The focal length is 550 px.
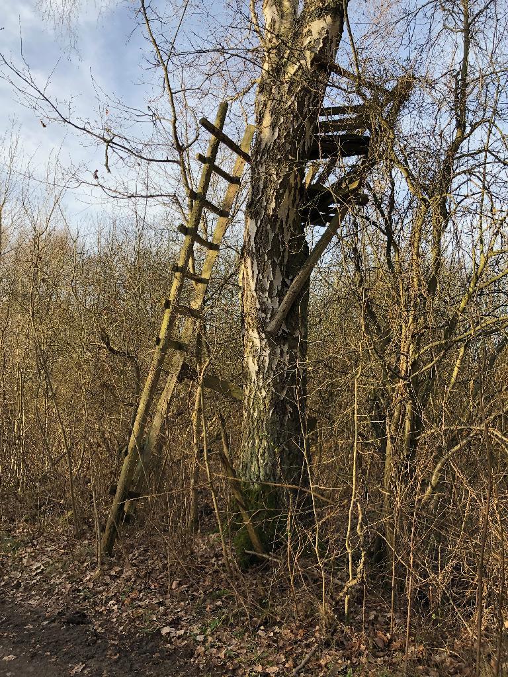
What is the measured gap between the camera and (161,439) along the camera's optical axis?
5551 mm

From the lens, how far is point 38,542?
6266 mm

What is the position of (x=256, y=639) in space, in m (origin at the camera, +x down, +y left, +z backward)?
(2.18, -0.02, -4.01)

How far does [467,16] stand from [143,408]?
4.78m

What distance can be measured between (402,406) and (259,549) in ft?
5.63

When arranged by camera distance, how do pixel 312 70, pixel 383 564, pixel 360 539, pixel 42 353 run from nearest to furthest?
pixel 360 539
pixel 383 564
pixel 312 70
pixel 42 353

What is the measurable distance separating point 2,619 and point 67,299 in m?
3.87

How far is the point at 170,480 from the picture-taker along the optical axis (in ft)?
17.4

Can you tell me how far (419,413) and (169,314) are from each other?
2.49 m

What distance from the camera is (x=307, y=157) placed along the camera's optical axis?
17.6ft

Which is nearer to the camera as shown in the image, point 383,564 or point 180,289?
point 383,564

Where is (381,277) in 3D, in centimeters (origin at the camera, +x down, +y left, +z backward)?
(-45, -93, -404)

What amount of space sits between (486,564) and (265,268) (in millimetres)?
3030

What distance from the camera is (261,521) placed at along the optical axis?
177 inches

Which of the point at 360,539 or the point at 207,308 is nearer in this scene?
the point at 360,539

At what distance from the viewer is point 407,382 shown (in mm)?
3939

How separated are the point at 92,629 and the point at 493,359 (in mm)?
3783

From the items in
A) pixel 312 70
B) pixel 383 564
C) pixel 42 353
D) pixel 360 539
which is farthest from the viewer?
pixel 42 353

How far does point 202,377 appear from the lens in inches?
172

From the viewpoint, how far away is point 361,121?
183 inches

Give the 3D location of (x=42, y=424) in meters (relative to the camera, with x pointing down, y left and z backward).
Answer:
(1.10, 2.69, -7.05)

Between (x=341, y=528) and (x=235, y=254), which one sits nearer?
(x=341, y=528)

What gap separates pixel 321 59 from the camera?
5148 millimetres
